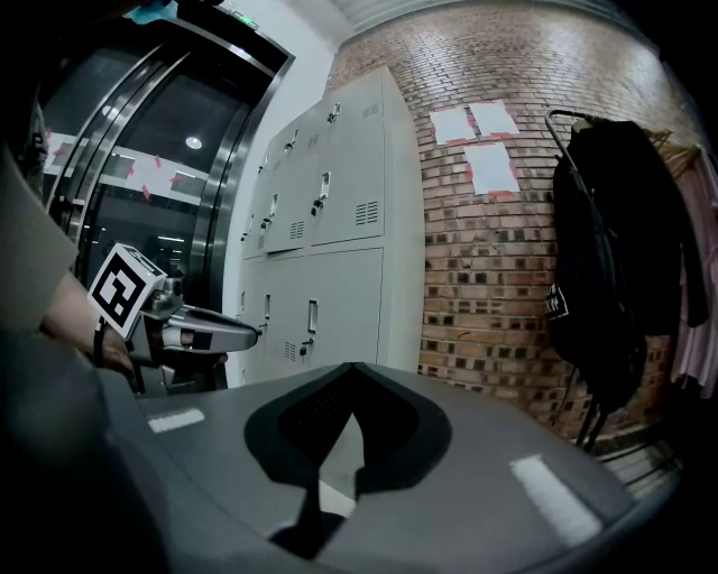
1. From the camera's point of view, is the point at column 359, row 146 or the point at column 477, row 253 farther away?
The point at column 477, row 253
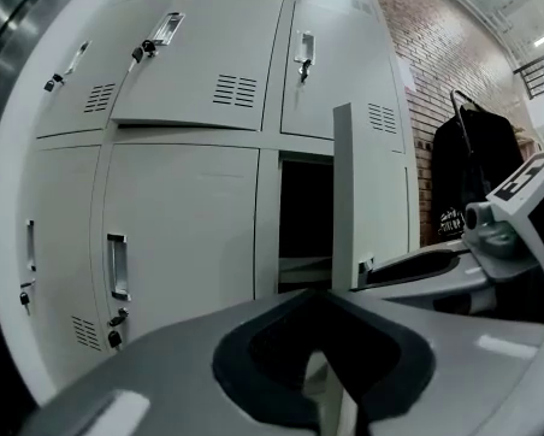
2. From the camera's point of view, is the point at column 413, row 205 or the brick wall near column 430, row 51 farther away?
The brick wall near column 430, row 51
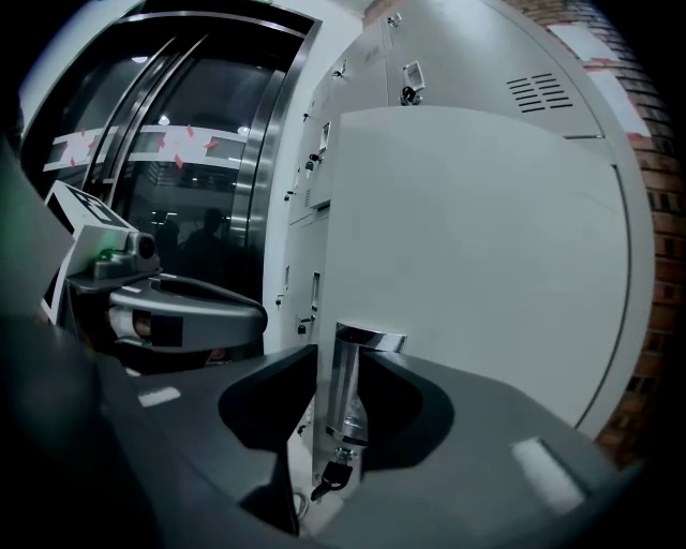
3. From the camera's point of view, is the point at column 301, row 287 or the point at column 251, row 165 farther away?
The point at column 251, row 165
